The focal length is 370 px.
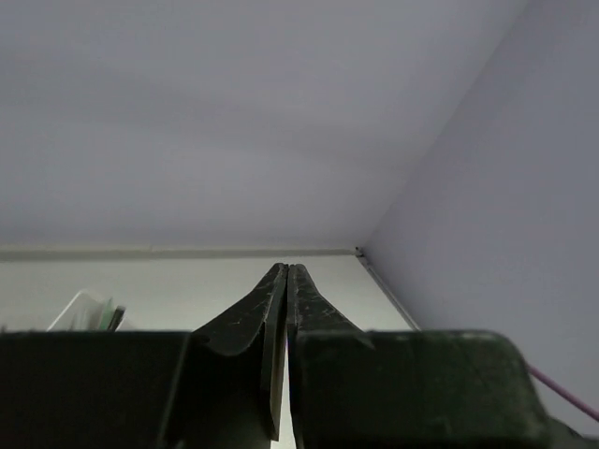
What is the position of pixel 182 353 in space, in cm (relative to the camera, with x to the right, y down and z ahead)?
(-1.3, 1.3, 3.8)

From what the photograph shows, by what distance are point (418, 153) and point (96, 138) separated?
0.654 metres

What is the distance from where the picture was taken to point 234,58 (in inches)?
20.13

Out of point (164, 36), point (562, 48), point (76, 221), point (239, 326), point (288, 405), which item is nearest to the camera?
point (239, 326)

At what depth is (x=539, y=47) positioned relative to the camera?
666 mm

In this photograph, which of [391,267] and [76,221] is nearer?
[76,221]

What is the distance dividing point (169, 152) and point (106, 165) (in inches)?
3.62

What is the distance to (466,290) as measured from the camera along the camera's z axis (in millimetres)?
764

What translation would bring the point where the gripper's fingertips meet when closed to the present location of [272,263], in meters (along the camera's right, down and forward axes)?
(-0.056, 0.055, 0.627)

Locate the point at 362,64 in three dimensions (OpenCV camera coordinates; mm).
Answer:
(102, -280, 615)

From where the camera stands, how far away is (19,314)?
1.515ft

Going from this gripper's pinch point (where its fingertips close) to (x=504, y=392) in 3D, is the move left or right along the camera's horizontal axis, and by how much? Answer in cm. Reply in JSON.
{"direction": "right", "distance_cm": 2.3}

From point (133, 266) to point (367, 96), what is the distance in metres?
0.505

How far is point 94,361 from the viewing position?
1.28 inches

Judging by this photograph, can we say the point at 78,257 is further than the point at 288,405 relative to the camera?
Yes

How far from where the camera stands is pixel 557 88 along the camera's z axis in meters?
0.641

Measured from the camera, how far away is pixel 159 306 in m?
0.564

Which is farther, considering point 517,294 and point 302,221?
point 302,221

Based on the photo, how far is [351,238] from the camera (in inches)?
37.67

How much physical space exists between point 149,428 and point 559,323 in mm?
768

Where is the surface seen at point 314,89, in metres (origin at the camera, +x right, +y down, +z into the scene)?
(0.021, -0.233, 0.605)

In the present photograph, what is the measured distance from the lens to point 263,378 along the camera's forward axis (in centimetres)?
8.0

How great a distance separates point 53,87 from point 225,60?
0.704 feet

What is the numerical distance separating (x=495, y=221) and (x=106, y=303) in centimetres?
68.6

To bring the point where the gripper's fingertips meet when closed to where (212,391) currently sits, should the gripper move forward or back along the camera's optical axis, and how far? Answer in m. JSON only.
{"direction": "back", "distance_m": 0.100}

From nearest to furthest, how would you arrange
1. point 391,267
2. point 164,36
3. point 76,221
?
point 164,36 → point 76,221 → point 391,267

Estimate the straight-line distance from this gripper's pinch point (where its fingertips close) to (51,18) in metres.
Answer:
0.437
